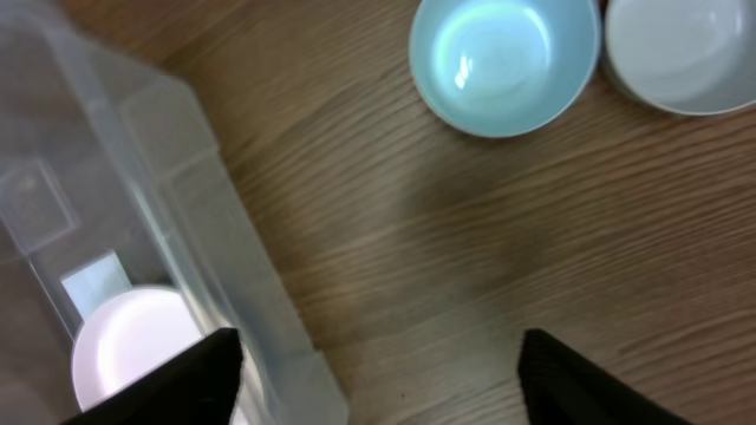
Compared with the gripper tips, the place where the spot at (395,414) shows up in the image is lower.
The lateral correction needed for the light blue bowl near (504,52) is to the right.
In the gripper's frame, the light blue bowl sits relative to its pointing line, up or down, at 2.4 in up.
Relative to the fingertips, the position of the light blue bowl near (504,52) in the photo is higher.
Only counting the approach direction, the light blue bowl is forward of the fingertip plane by 9.7 in.
